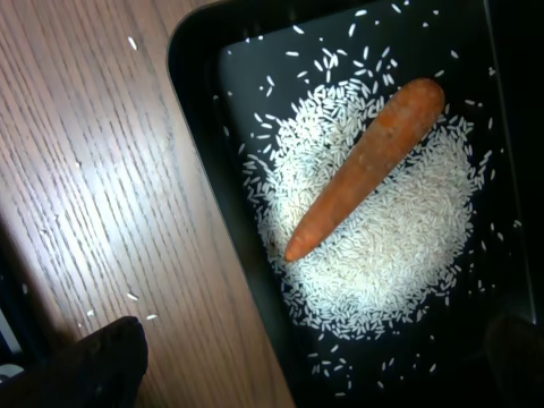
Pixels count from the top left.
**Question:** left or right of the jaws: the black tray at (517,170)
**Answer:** right

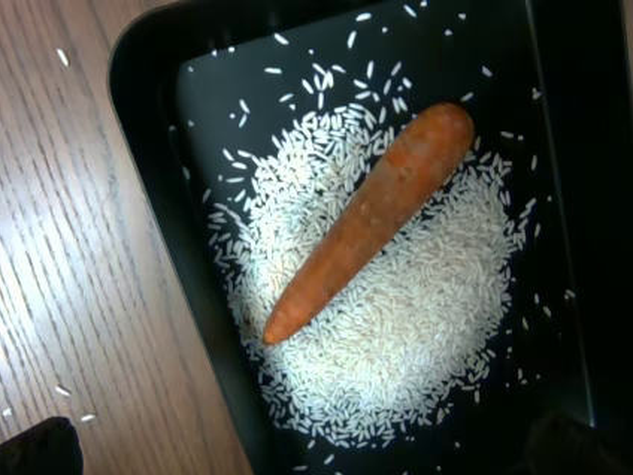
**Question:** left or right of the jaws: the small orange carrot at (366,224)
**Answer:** right

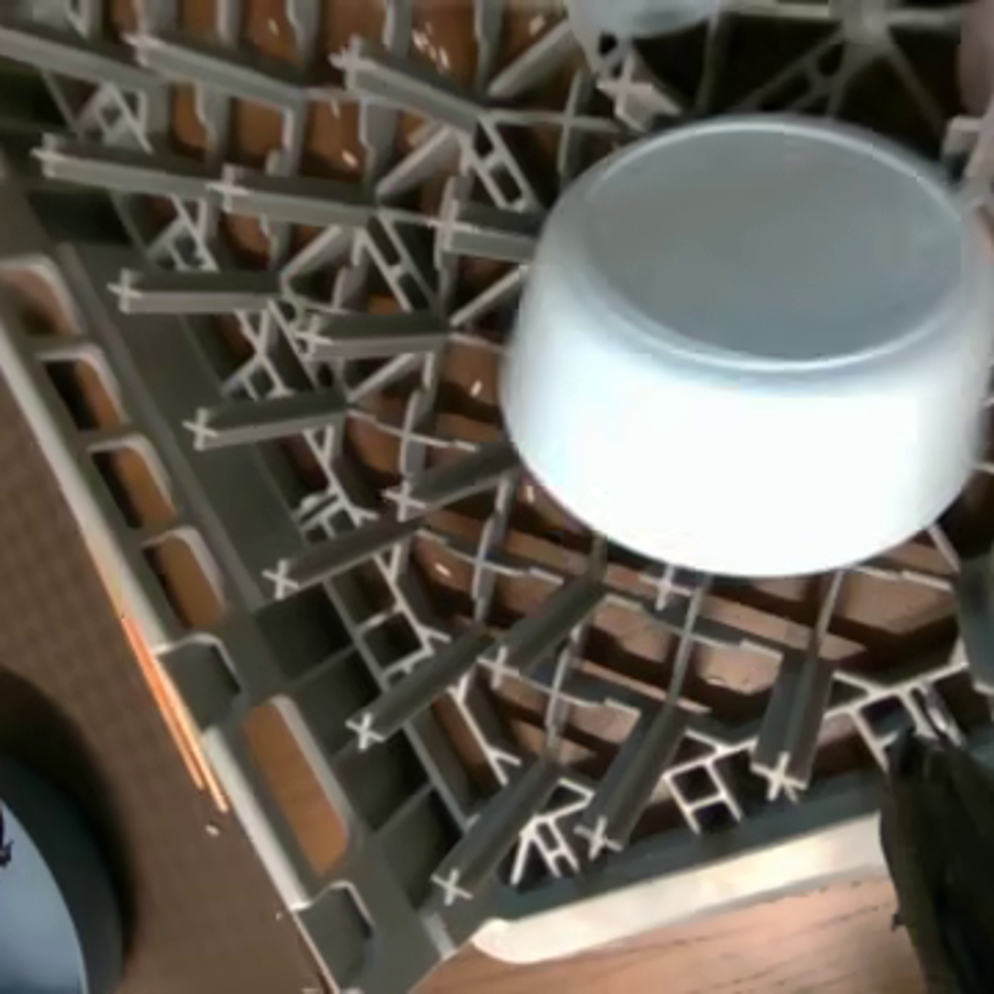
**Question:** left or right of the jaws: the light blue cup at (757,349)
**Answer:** right

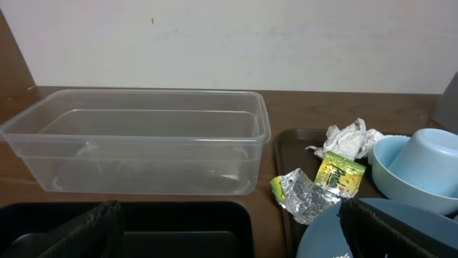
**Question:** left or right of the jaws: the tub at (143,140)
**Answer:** left

